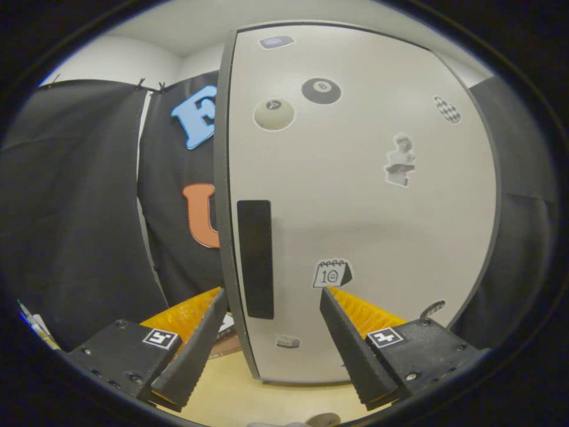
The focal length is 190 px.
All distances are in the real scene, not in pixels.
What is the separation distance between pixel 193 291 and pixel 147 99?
1.258 meters

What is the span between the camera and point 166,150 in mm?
739

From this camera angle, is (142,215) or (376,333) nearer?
(376,333)

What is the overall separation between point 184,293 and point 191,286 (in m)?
0.089

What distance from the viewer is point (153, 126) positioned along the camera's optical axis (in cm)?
72.1

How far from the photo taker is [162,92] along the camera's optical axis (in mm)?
696

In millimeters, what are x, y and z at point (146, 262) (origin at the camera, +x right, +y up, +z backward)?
(-695, -286, -748)

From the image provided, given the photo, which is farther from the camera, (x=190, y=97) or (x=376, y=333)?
(x=190, y=97)

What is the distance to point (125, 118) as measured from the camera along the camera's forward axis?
562 mm

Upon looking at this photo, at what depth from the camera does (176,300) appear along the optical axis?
0.825 m

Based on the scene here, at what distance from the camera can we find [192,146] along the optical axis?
73.1 centimetres

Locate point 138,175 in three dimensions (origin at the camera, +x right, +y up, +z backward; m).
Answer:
(-0.746, 0.232, -0.751)

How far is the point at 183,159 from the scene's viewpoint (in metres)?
0.740

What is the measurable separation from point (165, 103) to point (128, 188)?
56.2 cm

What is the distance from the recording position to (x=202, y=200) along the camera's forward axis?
750 millimetres

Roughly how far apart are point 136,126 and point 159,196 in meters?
0.475
